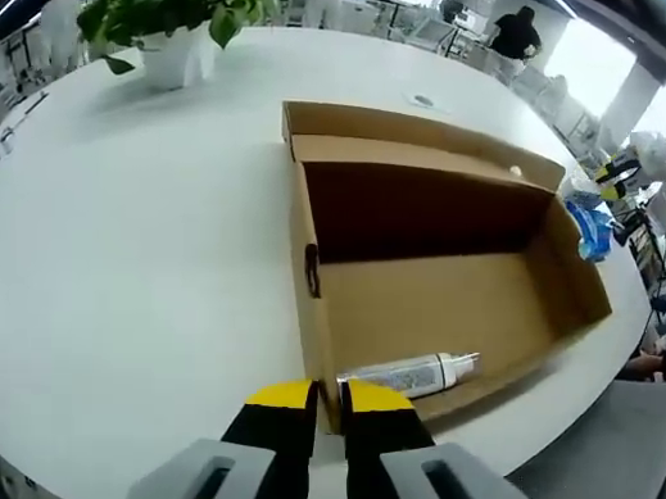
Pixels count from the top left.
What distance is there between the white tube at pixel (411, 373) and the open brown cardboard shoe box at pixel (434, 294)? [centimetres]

8.6 centimetres

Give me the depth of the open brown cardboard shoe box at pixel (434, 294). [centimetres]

22.6 centimetres

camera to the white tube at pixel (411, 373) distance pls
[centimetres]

16.2 centimetres

